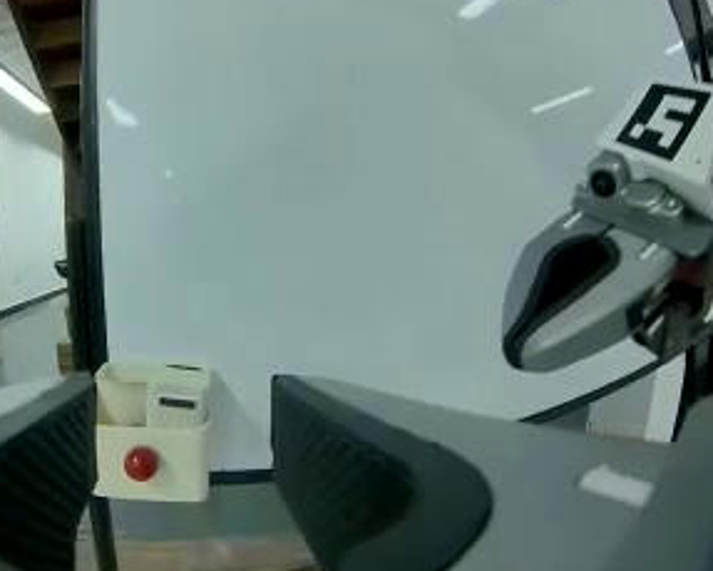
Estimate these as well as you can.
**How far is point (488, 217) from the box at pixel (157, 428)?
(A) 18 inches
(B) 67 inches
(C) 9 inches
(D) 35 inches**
A

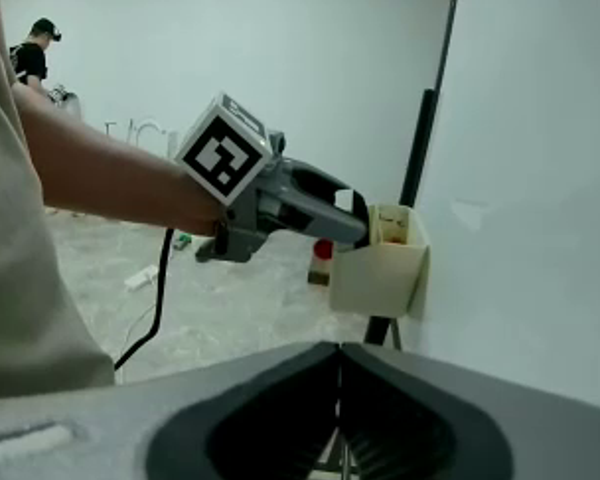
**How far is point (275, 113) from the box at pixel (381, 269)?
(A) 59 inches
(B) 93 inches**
B

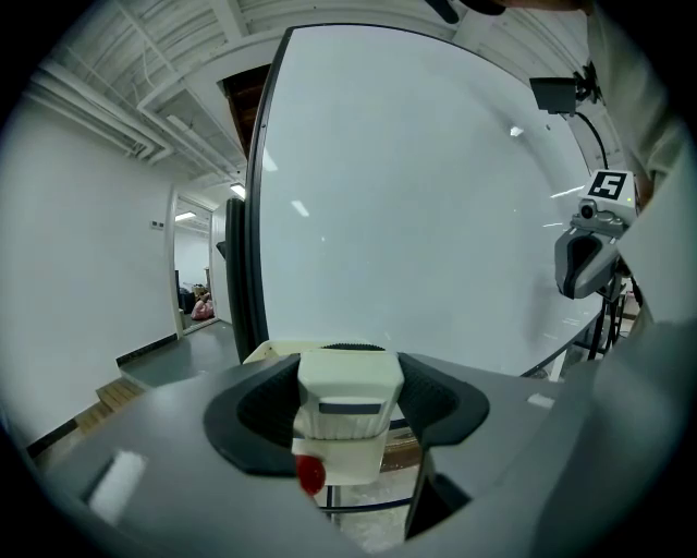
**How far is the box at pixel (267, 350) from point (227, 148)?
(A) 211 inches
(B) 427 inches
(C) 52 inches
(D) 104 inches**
D

